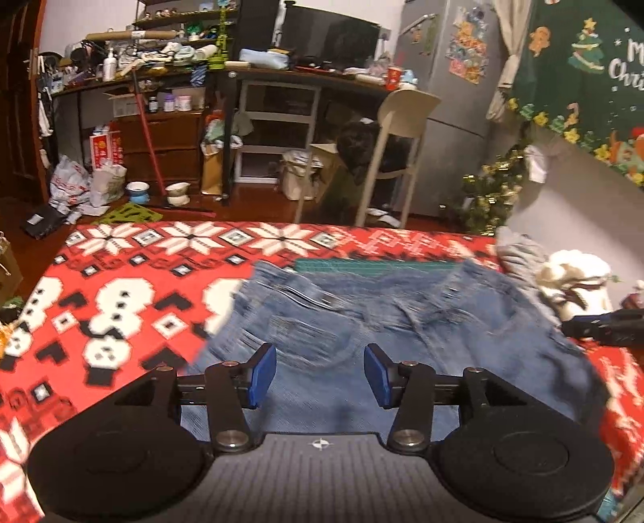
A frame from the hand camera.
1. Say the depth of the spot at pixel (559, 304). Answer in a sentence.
It's about 14.6 inches away.
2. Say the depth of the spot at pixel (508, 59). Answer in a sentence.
It's about 38.4 inches away.
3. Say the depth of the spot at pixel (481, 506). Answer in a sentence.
It's about 1.4 inches away.
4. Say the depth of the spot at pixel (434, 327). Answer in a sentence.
It's about 11.8 inches away.
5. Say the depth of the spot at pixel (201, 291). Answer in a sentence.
It's about 12.1 inches away.
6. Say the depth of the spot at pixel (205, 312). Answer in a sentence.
It's about 11.3 inches away.
